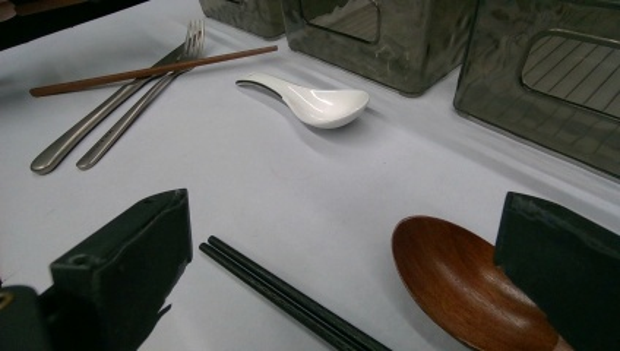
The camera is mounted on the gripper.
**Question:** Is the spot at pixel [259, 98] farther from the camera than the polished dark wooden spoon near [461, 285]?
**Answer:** yep

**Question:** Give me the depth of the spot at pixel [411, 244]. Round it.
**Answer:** The spot at pixel [411, 244] sits about 13 centimeters away.

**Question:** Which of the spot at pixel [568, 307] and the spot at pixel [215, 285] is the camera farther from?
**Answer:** The spot at pixel [215, 285] is farther.

